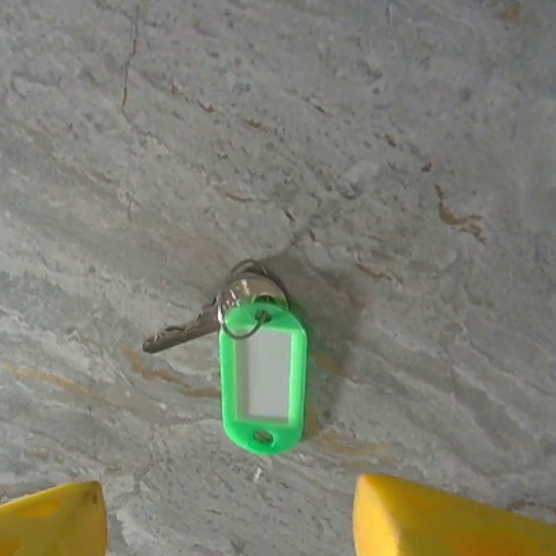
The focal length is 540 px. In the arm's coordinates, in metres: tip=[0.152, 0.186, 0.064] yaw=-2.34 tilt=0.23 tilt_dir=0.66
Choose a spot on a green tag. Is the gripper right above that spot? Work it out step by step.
Green tag: at (264, 364)
Going straight down, the gripper lands at: (271, 363)
Gap right in the image ≈ -0.002 m
Gap up in the image ≈ -0.001 m
Image right, in the arm's axes = (cos(yaw), sin(yaw)) = (cos(-2.34), sin(-2.34)) = (-0.696, -0.718)
Image up, in the arm's axes = (-sin(yaw), cos(yaw)) = (0.718, -0.696)
Move = gap right × image right + gap up × image up = -0.002 × (-0.696, -0.718) + (-0.001) × (0.718, -0.696) = (0.001, 0.002) m
Goal = tip + move = (0.152, 0.186) + (0.001, 0.002) = (0.153, 0.188) m
Distance to move = √(0.001² + 0.002²) = 0.002 m
Lined up (within 0.02 m)? 0.002 < 0.02, so yes
